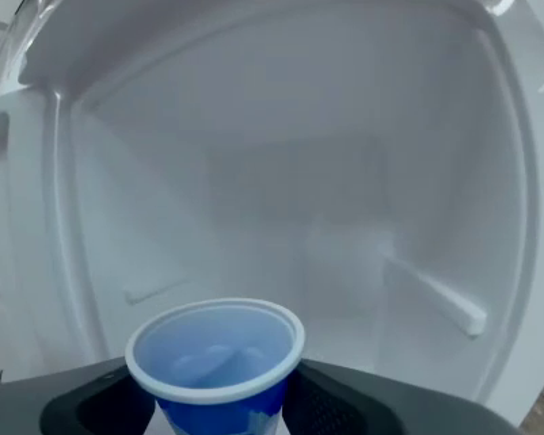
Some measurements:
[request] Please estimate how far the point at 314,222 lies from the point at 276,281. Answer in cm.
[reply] 7.6 cm
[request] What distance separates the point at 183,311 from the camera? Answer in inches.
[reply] 3.2 in
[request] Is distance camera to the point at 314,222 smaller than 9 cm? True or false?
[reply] false
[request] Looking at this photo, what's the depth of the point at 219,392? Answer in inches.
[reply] 1.6 in
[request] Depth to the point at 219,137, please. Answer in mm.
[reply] 210 mm
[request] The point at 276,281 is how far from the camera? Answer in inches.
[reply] 8.8 in
